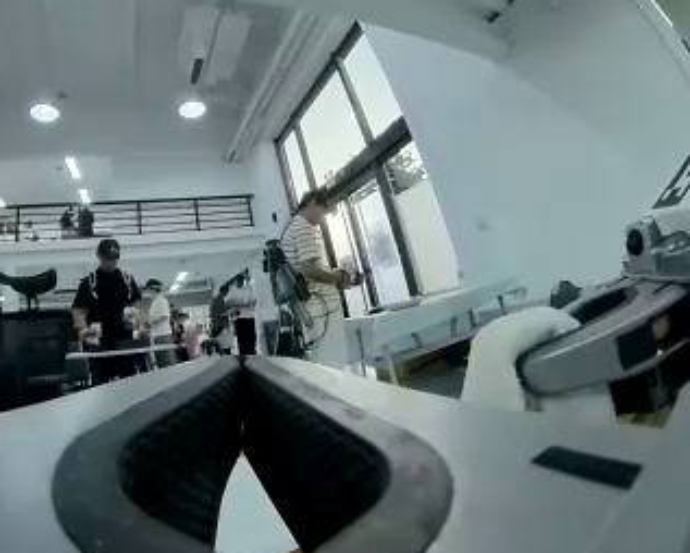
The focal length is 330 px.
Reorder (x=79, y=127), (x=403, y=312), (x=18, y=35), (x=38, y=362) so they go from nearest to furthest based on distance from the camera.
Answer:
1. (x=38, y=362)
2. (x=403, y=312)
3. (x=18, y=35)
4. (x=79, y=127)

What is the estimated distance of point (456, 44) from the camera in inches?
90.09

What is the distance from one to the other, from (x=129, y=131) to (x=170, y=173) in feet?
4.61

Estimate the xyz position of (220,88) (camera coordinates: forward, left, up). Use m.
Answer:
(5.655, 2.396, 3.854)

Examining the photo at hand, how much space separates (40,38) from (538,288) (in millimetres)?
7640

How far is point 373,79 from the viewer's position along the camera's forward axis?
4.45m

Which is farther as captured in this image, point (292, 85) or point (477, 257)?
point (292, 85)

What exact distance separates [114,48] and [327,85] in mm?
4034

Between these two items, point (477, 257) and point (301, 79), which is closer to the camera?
point (477, 257)

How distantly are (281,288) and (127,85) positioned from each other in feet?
19.80

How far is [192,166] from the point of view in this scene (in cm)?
676.7

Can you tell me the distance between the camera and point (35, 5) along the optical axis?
2.33m

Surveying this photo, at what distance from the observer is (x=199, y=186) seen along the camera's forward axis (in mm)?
6772

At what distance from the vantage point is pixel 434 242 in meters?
4.36

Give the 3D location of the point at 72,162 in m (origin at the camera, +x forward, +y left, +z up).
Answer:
(5.734, 6.426, 2.543)

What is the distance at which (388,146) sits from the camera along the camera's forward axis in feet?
14.63

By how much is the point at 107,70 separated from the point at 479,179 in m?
6.42

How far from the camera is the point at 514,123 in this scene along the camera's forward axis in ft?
9.13

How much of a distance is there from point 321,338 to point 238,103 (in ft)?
20.30

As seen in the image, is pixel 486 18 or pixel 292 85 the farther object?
pixel 292 85

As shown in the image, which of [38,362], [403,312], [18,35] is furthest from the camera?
[18,35]

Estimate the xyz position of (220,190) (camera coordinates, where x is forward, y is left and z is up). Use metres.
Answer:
(6.973, 2.793, 1.935)

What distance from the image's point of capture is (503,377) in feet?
0.65
